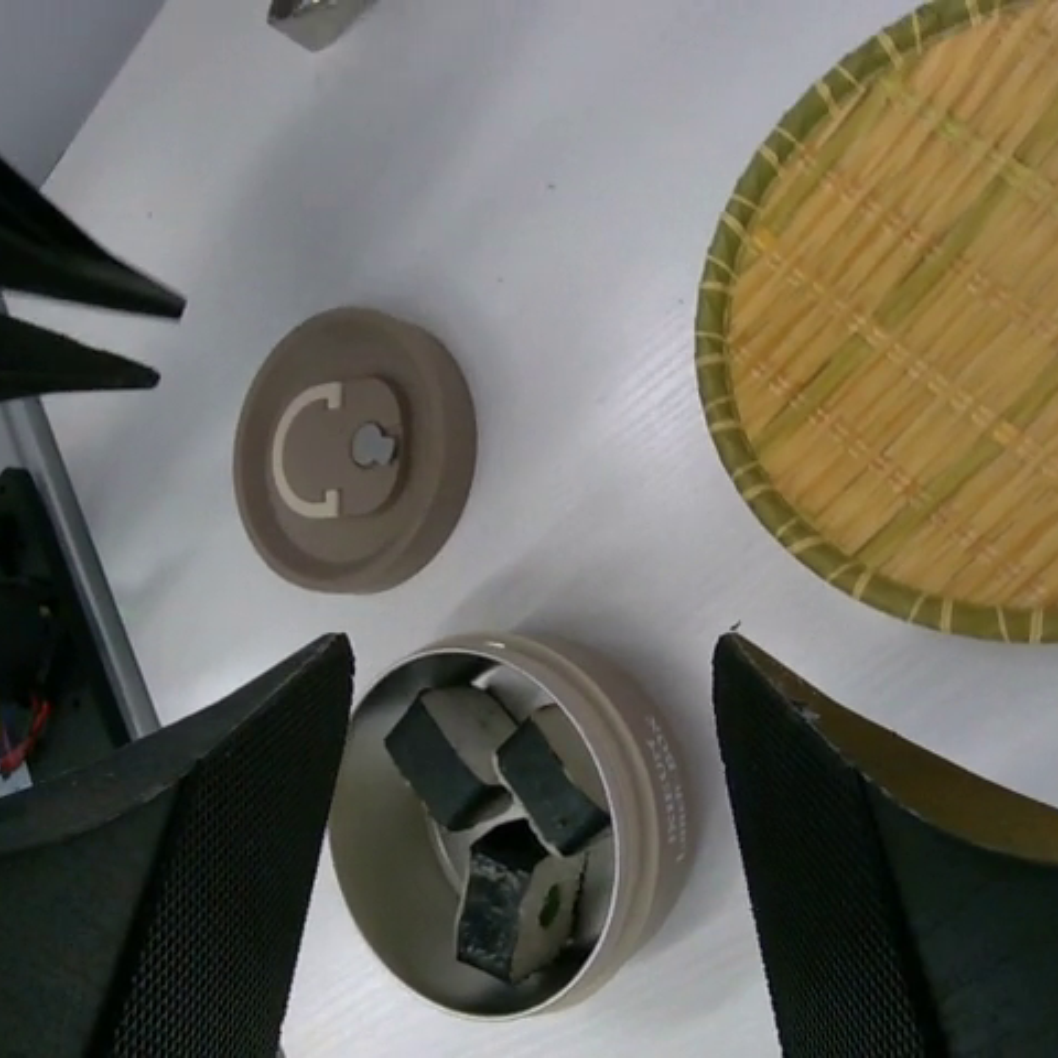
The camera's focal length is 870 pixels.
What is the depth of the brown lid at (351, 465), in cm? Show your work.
True span: about 11.1 cm
Endpoints: (320, 590), (388, 319)
Span in the image = sqrt((388 - 320)^2 + (590 - 319)^2) = 279 px
Distance = focal length * true span / span in the image = 870 * 11.1 / 279 = 34.6 cm
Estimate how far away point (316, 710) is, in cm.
12.5
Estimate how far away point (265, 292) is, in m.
0.40
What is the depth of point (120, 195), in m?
0.47
